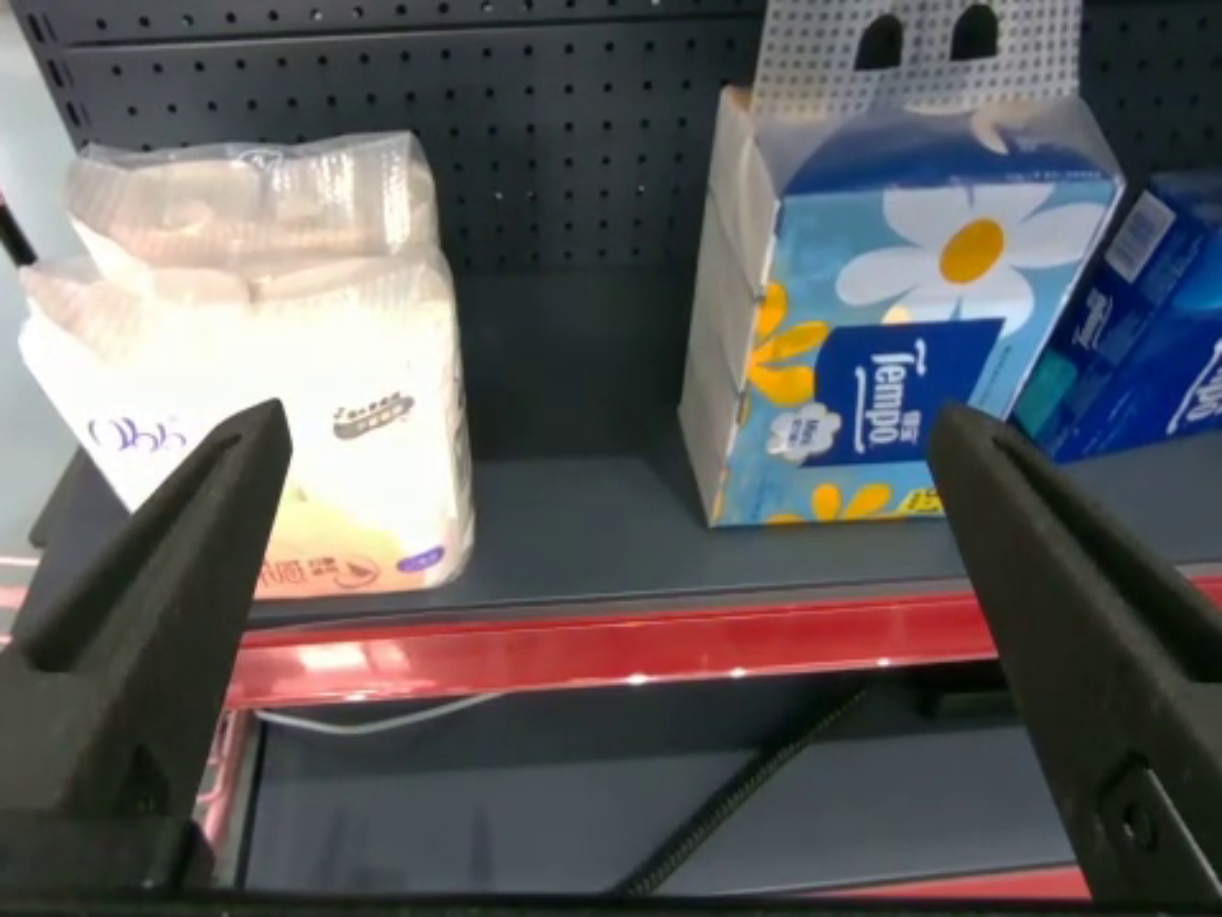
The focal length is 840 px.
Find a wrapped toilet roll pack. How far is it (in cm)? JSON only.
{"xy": [278, 332], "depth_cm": 30.6}
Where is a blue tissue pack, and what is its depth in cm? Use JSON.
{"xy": [899, 332], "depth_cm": 33.0}
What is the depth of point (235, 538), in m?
0.107
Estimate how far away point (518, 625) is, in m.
0.391
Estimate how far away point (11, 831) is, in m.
0.062
